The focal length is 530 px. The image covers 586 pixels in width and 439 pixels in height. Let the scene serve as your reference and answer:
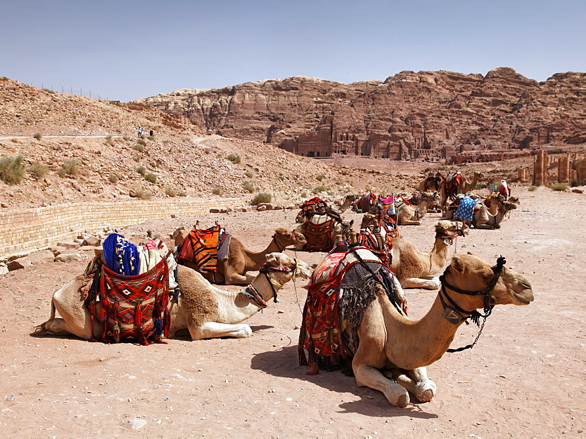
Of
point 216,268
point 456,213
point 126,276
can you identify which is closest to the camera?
point 126,276

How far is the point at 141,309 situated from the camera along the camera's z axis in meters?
6.00

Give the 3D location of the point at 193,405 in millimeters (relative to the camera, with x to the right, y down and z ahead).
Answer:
(-790, 1484, 4203)

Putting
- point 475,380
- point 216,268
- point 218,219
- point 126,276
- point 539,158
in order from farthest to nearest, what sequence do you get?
point 539,158
point 218,219
point 216,268
point 126,276
point 475,380

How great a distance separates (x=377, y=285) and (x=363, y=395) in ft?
3.09

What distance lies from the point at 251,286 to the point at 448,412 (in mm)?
2824

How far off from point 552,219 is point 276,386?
46.6 ft

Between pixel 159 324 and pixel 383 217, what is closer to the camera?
pixel 159 324

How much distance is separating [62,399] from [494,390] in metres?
3.59

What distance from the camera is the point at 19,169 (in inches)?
906

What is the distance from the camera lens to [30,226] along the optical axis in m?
15.4

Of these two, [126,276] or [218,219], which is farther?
[218,219]

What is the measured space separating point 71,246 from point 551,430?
12008 millimetres

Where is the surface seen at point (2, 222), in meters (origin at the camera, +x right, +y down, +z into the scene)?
(-7.84, 0.08, 14.34)

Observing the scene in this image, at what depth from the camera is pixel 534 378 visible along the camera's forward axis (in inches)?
185

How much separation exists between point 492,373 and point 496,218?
433 inches

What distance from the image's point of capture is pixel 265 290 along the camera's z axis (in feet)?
20.0

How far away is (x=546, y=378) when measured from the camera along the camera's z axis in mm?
4682

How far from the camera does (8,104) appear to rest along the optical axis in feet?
136

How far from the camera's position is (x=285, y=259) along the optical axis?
5983 millimetres

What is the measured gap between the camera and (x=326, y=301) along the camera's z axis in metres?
4.96

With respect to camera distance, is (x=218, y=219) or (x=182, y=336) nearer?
(x=182, y=336)

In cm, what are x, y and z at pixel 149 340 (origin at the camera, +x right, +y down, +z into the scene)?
(-166, 141, 612)
